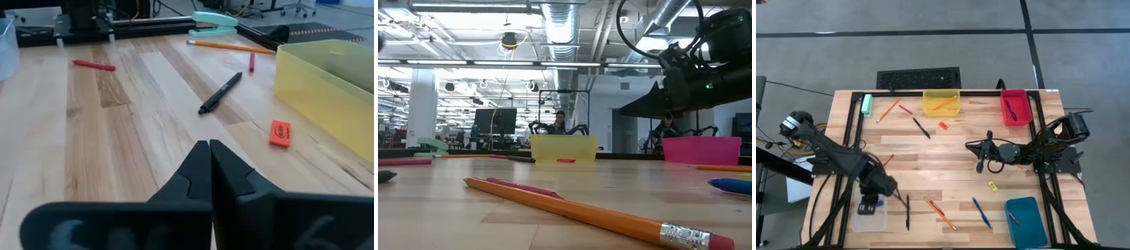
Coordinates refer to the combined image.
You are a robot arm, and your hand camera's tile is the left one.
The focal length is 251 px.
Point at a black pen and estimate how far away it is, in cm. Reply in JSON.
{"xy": [220, 94], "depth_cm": 35.4}
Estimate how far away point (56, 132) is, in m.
0.284
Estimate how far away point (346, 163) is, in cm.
25.1
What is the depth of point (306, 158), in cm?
25.6
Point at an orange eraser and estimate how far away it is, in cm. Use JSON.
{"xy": [280, 133], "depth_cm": 28.3}
